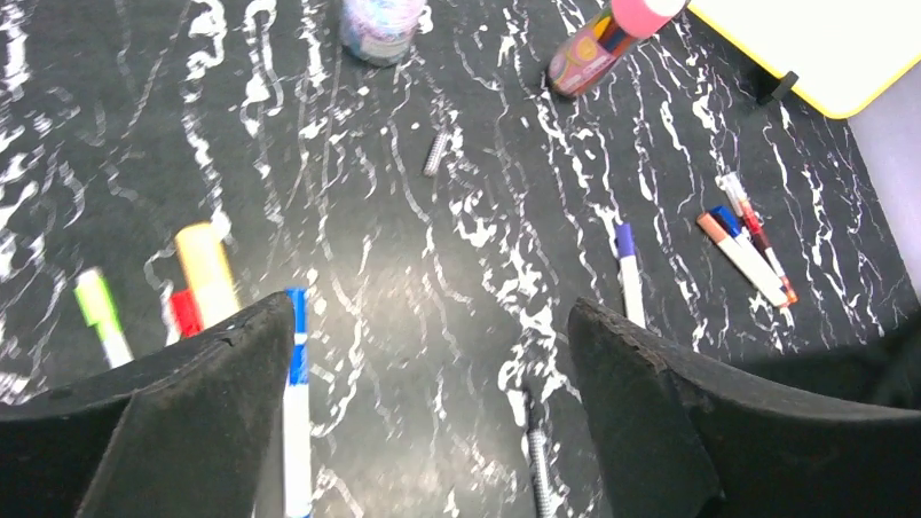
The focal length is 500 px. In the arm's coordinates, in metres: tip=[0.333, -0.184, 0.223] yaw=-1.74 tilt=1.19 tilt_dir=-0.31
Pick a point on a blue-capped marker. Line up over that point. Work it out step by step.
Blue-capped marker: at (296, 423)
Spot straight below the gripper: (330, 356)
Offset right in the picture ≈ -0.020 m
Offset up in the picture ≈ -0.043 m
Picture right, in the arm's axes = (cos(yaw), sin(yaw)) = (cos(-1.74), sin(-1.74)) = (-0.168, -0.986)
Picture up, in the arm's axes = (-sin(yaw), cos(yaw)) = (0.986, -0.168)
Move = offset right × picture right + offset up × picture up = -0.020 × (-0.168, -0.986) + (-0.043) × (0.986, -0.168) = (-0.039, 0.027) m
Goal = tip + move = (0.333, -0.184) + (-0.039, 0.027) = (0.294, -0.157) m
Distance to move = √((-0.039)² + 0.027²) = 0.047 m
Lined up to begin with (within 0.02 m)? 0.047 ≥ 0.02, so no
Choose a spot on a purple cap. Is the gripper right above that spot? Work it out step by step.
Purple cap: at (623, 232)
Spot straight below the gripper: (330, 356)
Offset right in the picture ≈ 0.243 m
Offset up in the picture ≈ 0.111 m
Picture right, in the arm's axes = (cos(yaw), sin(yaw)) = (cos(-1.74), sin(-1.74)) = (-0.168, -0.986)
Picture up, in the arm's axes = (-sin(yaw), cos(yaw)) = (0.986, -0.168)
Move = offset right × picture right + offset up × picture up = 0.243 × (-0.168, -0.986) + 0.111 × (0.986, -0.168) = (0.069, -0.258) m
Goal = tip + move = (0.333, -0.184) + (0.069, -0.258) = (0.402, -0.442) m
Distance to move = √(0.069² + (-0.258)²) = 0.267 m
Lined up (within 0.02 m)? 0.267 ≥ 0.02, so no
